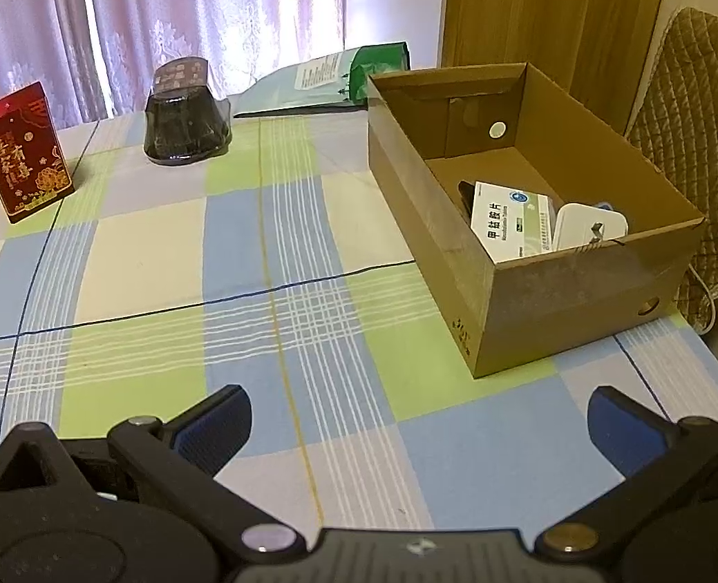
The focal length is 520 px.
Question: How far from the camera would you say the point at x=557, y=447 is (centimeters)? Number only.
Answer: 37.0

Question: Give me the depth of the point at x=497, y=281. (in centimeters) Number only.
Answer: 33.6

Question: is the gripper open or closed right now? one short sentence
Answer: The gripper is open.

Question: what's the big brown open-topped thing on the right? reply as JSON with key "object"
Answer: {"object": "cardboard box"}

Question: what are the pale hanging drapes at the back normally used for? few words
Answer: Covering a window, blocking light

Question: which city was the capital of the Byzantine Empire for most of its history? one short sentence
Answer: Constantinople was its capital for most of its history.

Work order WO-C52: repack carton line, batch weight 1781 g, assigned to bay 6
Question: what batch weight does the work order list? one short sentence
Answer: The batch weight is listed as 1781 g.

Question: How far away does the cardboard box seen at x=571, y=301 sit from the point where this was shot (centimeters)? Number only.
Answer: 37.7

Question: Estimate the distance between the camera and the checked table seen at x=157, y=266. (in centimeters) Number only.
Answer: 52.8

